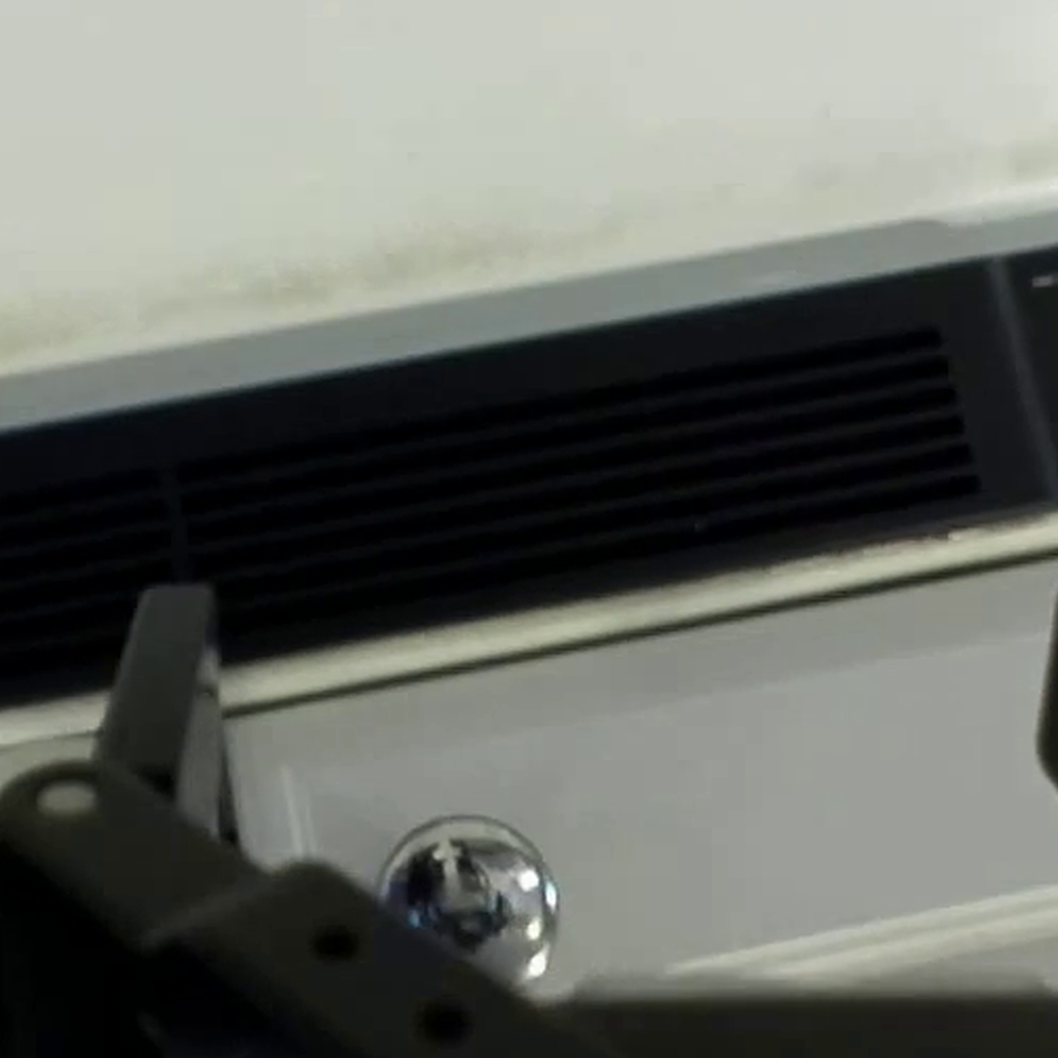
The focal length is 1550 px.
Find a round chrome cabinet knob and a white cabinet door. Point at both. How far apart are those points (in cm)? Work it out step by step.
Round chrome cabinet knob: pixel (471, 894), depth ≈ 26.9 cm
White cabinet door: pixel (742, 778), depth ≈ 27.6 cm
Gap in the image plane ≈ 5.2 cm
Depth gap = 27.6 − 26.9 = 0.7 cm
Distance = √(gap in the image plane² + depth gap²) = √(5.2² + 0.7²) = 5.2 cm
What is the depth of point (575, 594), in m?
0.281
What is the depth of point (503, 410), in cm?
28.8
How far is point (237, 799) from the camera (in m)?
0.280
